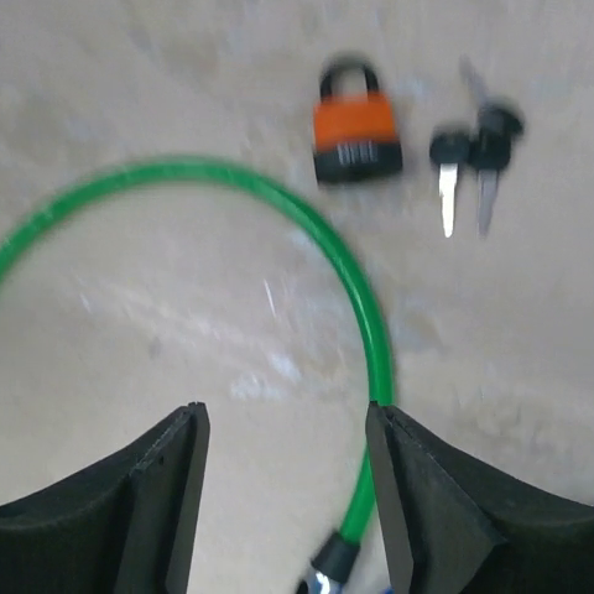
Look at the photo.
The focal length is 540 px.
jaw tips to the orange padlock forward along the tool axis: 16.9 cm
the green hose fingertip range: 21.0 cm
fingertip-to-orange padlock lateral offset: right: 3.4 cm
